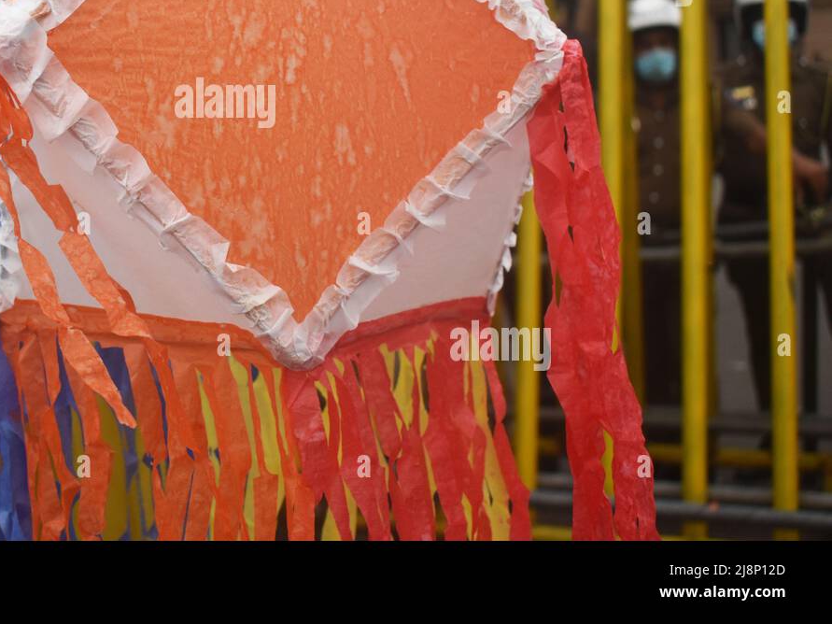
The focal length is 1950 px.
If I'm looking through this camera, how far away is the paper tassel @ (587, 309) in m? Answer in JSON.

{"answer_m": 1.53}

In this picture, how far from the camera is the hexagonal paper lantern @ (277, 136) in m? Answer in JSON.

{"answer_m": 1.46}

distance camera the orange diamond panel @ (289, 49)
I need it in m. Answer in JSON.

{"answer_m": 1.45}

Tell me how far into the scene the point at (169, 253) sits, measured from the camera. I need it in m. Answer in JSON.

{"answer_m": 1.44}

Work out how far the point at (386, 184) is from the camera's viewpoint. I need it in m. Answer in JSON.

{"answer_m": 1.51}

